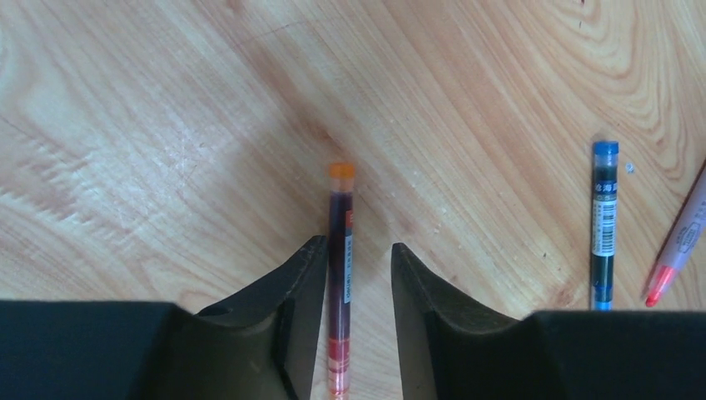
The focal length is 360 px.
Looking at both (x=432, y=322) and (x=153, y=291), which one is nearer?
(x=432, y=322)

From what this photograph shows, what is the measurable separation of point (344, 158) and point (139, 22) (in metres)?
0.084

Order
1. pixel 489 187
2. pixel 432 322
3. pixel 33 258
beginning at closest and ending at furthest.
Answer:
1. pixel 432 322
2. pixel 33 258
3. pixel 489 187

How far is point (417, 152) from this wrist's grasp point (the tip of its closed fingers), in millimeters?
48

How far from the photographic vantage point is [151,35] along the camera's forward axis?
11.9 cm

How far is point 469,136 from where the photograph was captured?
0.157 meters

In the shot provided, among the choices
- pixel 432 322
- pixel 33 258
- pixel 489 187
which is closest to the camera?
pixel 432 322

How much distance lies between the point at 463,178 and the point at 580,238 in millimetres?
79

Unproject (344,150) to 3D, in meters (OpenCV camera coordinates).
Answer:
(-0.006, -0.021, 0.145)

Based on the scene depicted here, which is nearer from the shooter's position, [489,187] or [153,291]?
[153,291]

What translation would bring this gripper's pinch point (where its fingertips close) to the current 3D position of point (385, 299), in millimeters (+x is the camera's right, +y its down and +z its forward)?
(13, 26, 17)

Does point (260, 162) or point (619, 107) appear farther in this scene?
point (619, 107)

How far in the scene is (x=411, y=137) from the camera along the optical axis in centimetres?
15.0

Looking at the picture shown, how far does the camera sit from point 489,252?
0.174 metres

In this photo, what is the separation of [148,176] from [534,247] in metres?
0.175

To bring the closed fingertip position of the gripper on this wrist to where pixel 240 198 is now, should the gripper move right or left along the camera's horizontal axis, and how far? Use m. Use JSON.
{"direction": "left", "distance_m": 0.046}

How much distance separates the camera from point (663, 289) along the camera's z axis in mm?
199

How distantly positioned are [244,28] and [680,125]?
215mm

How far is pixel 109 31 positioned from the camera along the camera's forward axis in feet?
0.382

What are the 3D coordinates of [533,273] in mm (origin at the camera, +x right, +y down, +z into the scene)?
(89, 36, 184)

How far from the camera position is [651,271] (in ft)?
0.670

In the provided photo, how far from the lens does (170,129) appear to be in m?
0.128

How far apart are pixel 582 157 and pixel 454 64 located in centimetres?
8.2

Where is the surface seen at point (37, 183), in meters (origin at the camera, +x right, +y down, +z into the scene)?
(-0.110, -0.007, 0.122)

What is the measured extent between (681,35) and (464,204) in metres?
0.133

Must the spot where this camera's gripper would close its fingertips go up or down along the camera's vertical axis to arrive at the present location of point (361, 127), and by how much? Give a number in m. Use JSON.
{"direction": "up", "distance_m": 0.049}

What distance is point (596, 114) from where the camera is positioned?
169 mm
